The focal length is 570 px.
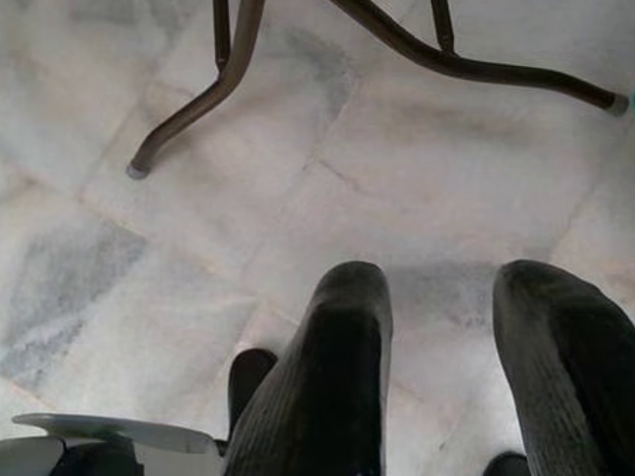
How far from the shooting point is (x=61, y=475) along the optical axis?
28.6 cm

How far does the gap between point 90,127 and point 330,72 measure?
1.180 ft

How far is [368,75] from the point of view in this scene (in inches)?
29.81

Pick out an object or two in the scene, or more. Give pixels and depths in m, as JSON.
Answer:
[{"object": "pale tiled floor", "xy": [89, 238], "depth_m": 0.803}]

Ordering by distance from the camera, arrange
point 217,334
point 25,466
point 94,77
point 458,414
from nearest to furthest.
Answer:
point 25,466
point 458,414
point 217,334
point 94,77

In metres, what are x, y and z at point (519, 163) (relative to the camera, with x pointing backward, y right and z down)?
(-0.679, 0.248, -0.091)

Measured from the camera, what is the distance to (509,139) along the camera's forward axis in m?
0.69

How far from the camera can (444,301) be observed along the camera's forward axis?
2.167ft

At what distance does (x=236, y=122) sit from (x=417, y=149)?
0.25 meters

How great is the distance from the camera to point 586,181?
0.65 m

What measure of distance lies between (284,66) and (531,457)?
2.504ft

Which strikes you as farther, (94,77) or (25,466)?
(94,77)

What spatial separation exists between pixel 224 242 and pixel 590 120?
485 mm

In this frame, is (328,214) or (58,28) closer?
(328,214)

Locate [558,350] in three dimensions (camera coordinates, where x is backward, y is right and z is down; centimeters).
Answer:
(-6.7, 2.9, 1.4)

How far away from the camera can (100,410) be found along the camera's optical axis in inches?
28.90

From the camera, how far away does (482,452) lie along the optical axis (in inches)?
23.86

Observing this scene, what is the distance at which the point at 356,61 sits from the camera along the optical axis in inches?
30.20
